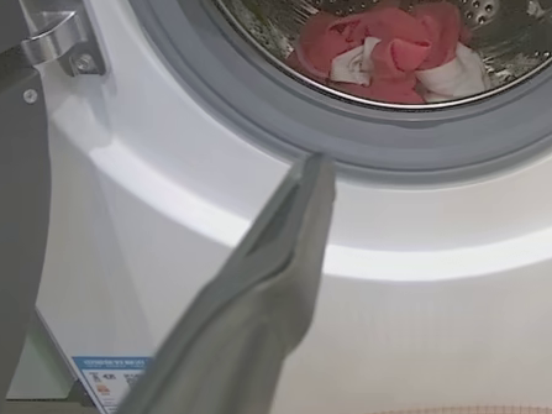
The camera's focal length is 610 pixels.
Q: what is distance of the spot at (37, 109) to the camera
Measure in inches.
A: 14.9 inches.
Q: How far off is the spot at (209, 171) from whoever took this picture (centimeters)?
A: 45.0 centimeters.
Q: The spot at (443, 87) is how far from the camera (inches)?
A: 21.9 inches.
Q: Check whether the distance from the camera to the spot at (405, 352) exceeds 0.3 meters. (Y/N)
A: Y.
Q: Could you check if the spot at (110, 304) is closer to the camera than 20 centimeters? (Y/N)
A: N.
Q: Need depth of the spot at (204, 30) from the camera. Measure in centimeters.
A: 39.2 centimeters.
